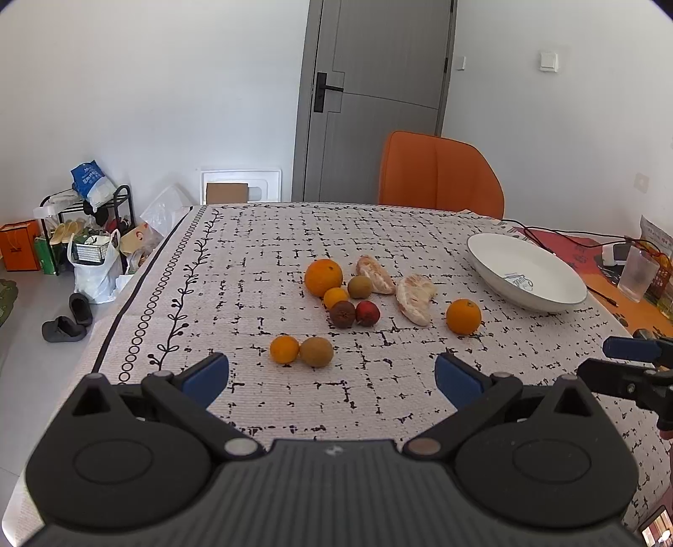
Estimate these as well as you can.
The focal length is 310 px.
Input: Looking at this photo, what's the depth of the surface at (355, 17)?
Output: The camera is 50.4in from the surface at (355, 17).
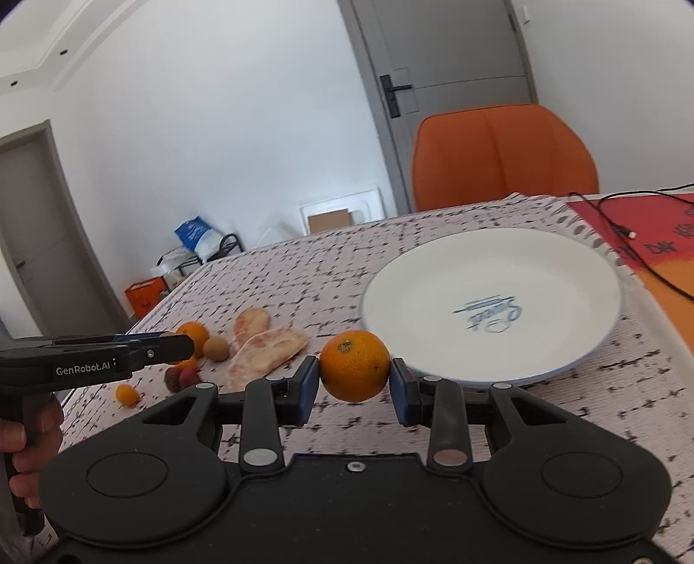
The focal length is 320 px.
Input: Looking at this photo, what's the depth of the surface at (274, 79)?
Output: The camera is 57.9in from the surface at (274, 79).
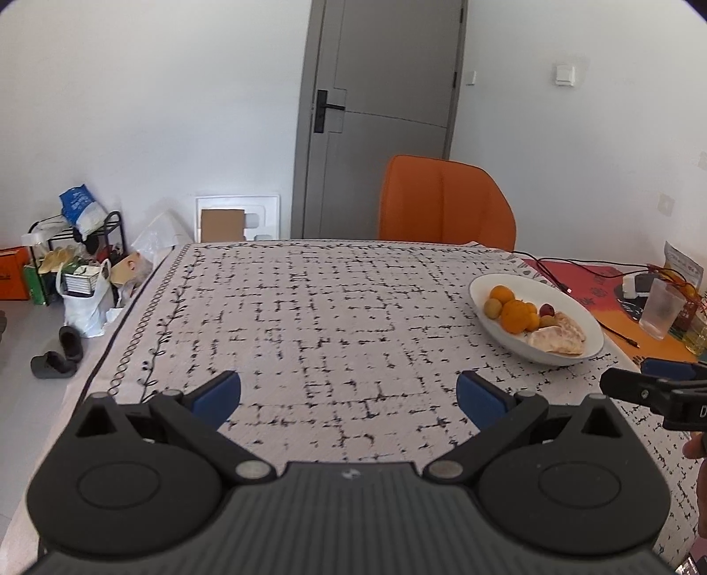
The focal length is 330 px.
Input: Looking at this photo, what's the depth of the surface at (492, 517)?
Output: The camera is 1.7in from the surface at (492, 517).
